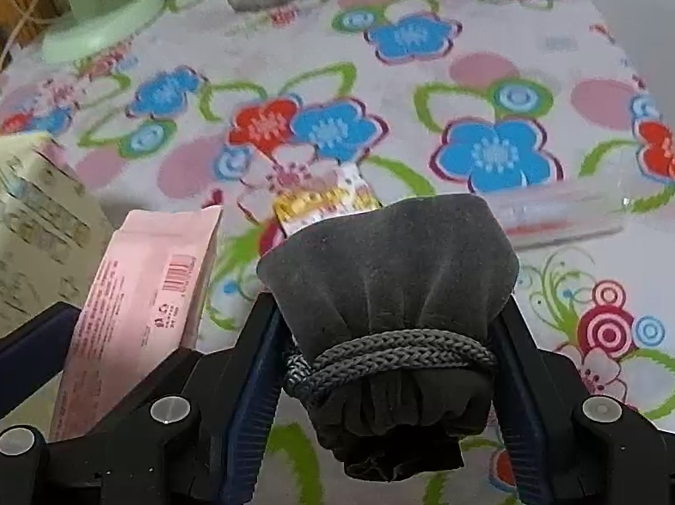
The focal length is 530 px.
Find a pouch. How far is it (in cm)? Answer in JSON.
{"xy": [389, 265], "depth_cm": 10.4}
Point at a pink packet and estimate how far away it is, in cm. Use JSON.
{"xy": [140, 298], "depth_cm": 14.3}
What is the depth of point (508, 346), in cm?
9.4
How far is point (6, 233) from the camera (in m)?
0.189
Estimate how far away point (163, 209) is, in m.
0.322
